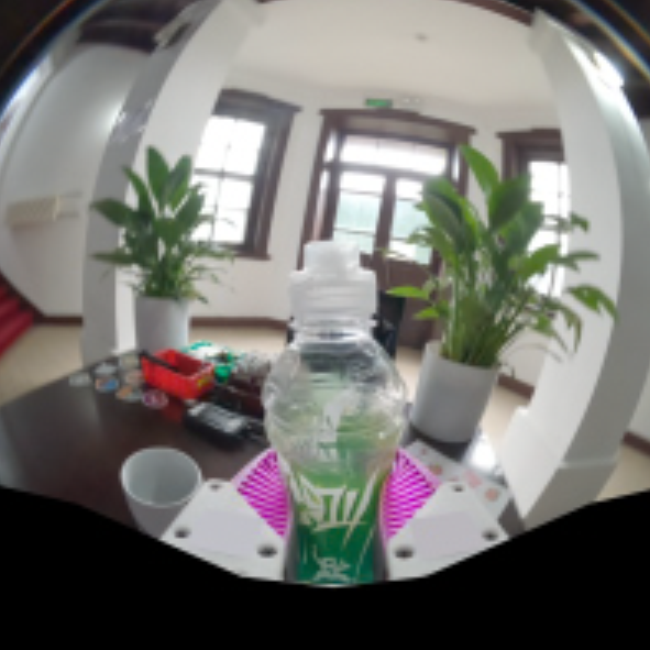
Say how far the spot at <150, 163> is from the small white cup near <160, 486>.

0.67 m.

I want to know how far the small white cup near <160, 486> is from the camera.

0.23 m.

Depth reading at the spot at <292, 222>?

3.32 m.

